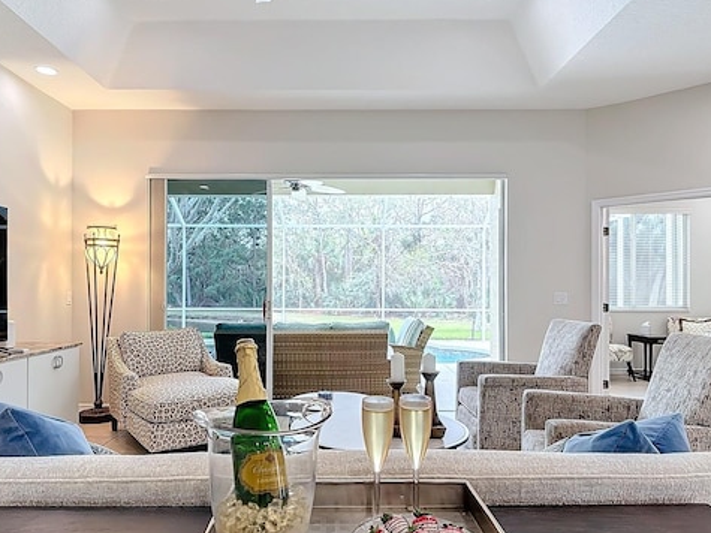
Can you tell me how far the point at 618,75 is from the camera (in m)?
4.51

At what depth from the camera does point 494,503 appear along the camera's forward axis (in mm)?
1221

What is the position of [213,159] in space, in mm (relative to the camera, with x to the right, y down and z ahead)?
(-1260, -945, 5351)

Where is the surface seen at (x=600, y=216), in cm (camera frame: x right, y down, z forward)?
(214, -44, 538)

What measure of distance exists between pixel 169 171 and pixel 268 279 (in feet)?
4.25

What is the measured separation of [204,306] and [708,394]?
13.1ft

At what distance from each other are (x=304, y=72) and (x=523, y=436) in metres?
3.13

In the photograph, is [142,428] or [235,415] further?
[142,428]

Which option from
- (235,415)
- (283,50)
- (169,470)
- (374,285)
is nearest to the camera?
(235,415)

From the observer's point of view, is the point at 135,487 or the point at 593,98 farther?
the point at 593,98

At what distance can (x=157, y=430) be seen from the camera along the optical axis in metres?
3.86

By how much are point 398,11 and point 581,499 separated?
3988 mm

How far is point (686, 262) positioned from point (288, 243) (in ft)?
16.9

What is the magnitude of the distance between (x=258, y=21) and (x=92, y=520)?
4210mm

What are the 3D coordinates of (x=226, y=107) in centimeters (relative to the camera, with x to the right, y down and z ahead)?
(-110, -136, 519)

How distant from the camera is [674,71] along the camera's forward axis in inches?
174

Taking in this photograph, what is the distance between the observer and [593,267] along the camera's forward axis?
542cm

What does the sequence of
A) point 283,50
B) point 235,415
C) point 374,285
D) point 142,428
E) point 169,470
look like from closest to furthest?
point 235,415, point 169,470, point 142,428, point 283,50, point 374,285

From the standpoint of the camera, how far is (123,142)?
5.34m

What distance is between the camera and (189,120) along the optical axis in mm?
5339

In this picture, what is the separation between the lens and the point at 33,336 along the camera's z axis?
4691mm

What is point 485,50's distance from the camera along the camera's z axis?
185 inches

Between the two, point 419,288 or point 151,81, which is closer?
point 151,81
